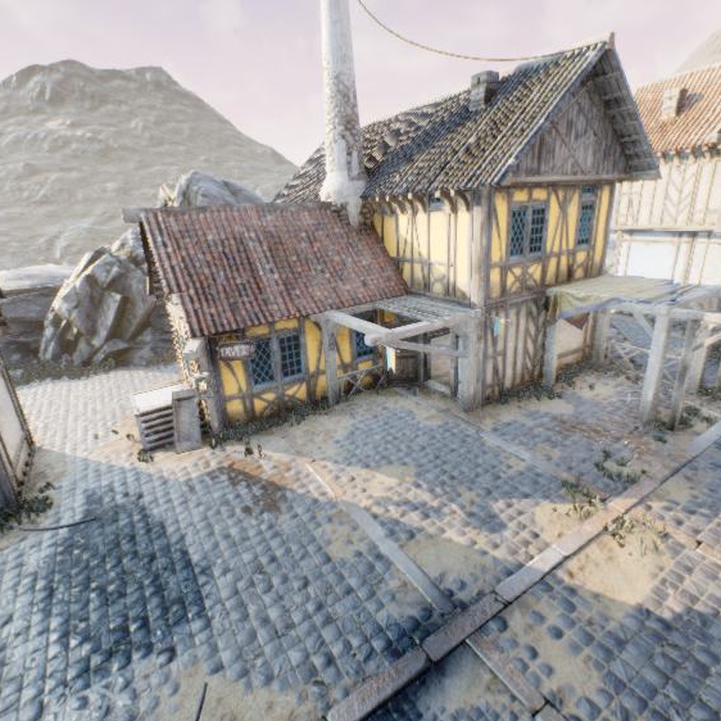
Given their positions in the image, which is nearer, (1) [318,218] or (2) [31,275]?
(1) [318,218]

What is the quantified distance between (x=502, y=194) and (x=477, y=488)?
22.6 ft

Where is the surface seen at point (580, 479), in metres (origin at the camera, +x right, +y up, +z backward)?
(4.55, -2.44, -8.61)

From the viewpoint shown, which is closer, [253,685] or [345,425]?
[253,685]

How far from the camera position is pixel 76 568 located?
7098mm

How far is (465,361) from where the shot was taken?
1103 centimetres

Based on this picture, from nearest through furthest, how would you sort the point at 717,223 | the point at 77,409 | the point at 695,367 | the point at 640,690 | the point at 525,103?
the point at 640,690 → the point at 525,103 → the point at 695,367 → the point at 77,409 → the point at 717,223

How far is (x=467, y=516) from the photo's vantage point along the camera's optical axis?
779 centimetres

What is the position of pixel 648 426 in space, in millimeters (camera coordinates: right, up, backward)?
(7168, -1634, -10350)

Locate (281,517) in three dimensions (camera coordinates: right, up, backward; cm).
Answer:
(-153, -303, -801)

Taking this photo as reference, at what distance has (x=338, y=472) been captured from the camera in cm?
924

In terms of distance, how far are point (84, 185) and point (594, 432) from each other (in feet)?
244

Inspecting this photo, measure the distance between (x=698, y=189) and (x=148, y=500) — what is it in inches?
827

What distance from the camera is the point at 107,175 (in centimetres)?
6556

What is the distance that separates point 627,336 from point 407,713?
16.5 metres

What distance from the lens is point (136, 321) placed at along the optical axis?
660 inches

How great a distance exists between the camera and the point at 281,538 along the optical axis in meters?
7.52

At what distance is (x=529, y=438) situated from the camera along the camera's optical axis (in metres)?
10.1

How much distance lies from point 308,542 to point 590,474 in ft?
19.6

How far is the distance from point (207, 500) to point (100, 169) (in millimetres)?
78702

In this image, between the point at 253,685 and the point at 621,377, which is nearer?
the point at 253,685

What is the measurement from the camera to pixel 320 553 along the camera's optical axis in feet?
23.4

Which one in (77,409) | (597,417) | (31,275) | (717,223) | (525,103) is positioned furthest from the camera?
(31,275)
